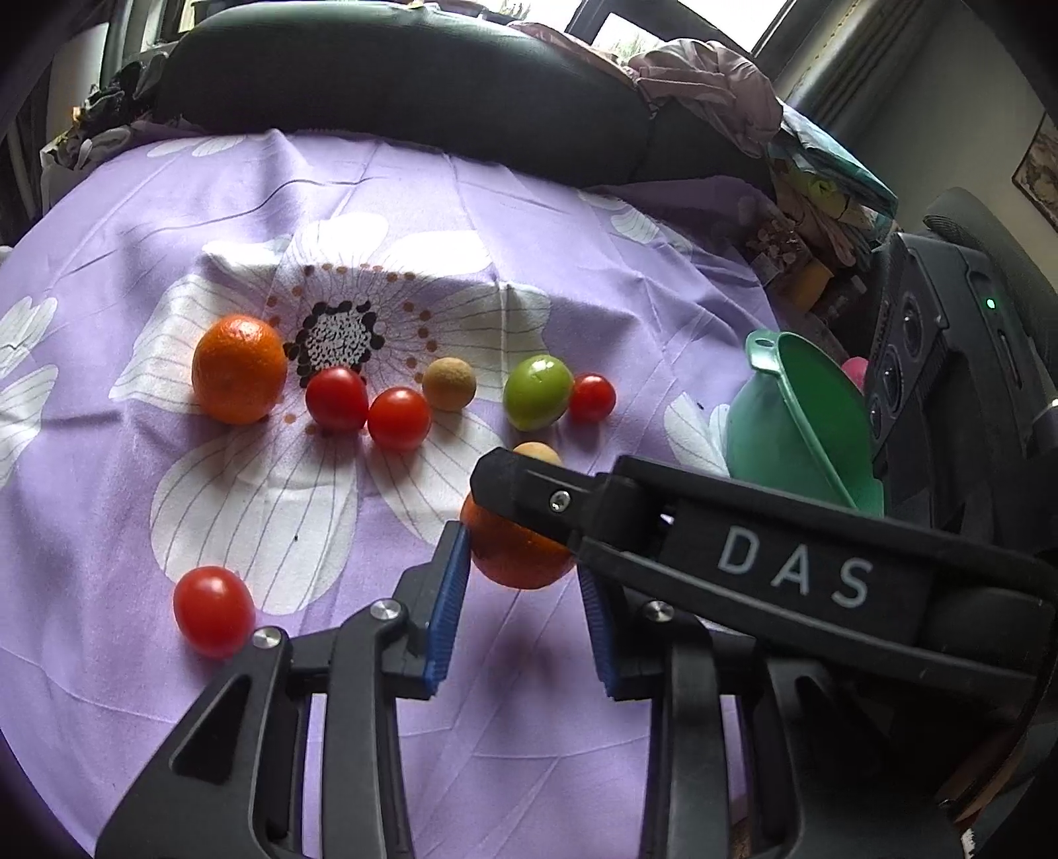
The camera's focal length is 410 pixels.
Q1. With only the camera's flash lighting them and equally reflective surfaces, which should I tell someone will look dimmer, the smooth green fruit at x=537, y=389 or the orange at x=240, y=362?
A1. the smooth green fruit

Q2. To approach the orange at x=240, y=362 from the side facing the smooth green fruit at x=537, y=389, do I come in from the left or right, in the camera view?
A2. right

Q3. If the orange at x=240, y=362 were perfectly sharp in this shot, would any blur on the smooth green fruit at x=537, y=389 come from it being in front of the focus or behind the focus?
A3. behind the focus

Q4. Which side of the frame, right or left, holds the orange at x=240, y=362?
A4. left

